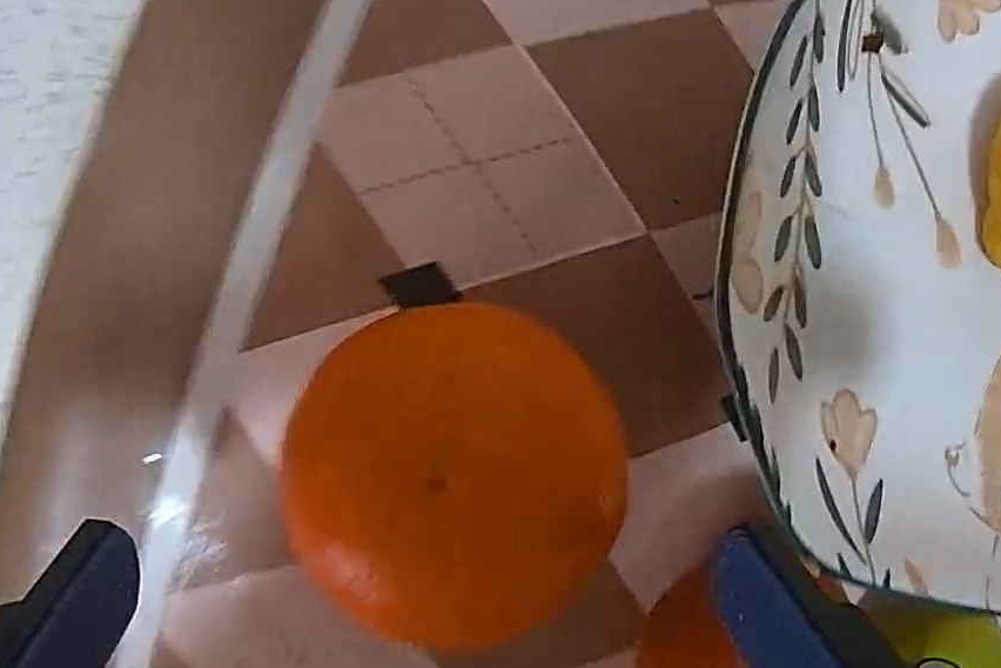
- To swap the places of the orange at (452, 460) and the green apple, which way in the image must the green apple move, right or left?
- Left
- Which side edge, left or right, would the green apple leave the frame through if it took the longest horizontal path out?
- Left
